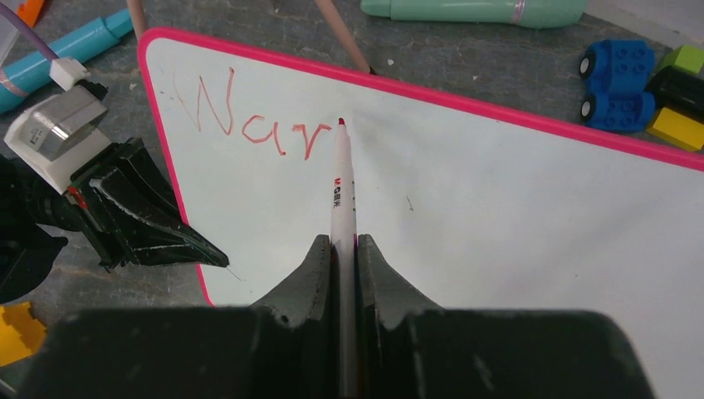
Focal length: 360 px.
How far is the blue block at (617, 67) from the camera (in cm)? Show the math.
Actual size: about 5.3 cm
Opposite edges: (617, 40), (617, 92)
Size in the image = 92 - 40 = 52 px
Distance from the camera = focal length * actual size / size in the image = 360 * 5.3 / 52 = 36.7 cm
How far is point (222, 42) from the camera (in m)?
0.199
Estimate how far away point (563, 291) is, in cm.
22.2
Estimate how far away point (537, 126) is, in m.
0.171
